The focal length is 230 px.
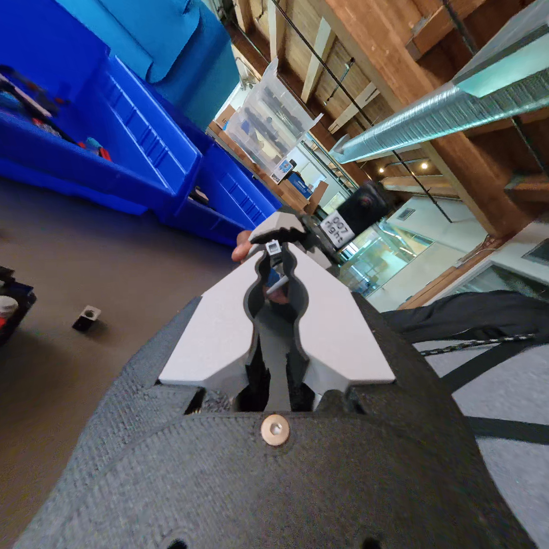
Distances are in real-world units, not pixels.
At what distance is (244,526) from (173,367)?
0.041 meters

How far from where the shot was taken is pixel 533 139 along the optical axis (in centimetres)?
281.0

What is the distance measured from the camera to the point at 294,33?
477.4cm

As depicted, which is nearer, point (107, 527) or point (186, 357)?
point (107, 527)

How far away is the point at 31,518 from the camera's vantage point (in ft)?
0.271

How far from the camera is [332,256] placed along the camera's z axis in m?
0.254

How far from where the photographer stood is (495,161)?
3.292 metres

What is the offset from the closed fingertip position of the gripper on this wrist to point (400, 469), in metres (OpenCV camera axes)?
(0.024, 0.054, -0.108)

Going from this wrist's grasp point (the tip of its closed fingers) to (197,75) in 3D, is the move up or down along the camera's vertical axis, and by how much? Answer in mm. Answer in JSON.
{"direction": "up", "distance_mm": 358}

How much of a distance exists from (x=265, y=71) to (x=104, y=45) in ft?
4.491

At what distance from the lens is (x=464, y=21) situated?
2.410 meters

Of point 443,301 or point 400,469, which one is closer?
point 400,469

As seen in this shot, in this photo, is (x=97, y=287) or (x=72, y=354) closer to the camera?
(x=72, y=354)

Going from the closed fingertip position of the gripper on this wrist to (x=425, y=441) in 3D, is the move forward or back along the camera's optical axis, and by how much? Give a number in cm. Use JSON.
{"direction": "back", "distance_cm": 10.1}

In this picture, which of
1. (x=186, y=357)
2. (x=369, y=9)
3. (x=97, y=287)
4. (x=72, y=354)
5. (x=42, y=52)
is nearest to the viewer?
(x=186, y=357)

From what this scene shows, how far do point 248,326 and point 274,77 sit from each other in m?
1.850

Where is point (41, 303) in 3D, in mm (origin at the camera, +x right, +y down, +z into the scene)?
(-136, 17, 134)

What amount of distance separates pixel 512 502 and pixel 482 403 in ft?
0.240

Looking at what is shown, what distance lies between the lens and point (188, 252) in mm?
302

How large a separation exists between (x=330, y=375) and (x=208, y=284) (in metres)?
0.236

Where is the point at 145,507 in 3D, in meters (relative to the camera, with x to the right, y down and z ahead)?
(-0.023, 0.041, 0.040)

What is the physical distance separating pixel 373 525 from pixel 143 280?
0.716 feet

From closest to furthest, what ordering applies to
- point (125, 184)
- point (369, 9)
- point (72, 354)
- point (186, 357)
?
point (186, 357)
point (72, 354)
point (125, 184)
point (369, 9)

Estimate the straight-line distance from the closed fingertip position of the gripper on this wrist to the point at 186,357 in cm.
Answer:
9.6

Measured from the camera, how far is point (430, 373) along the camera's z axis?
6.6 centimetres

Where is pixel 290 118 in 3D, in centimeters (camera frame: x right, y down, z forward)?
(10.8, -103.9, 153.7)

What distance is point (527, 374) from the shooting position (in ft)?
0.711
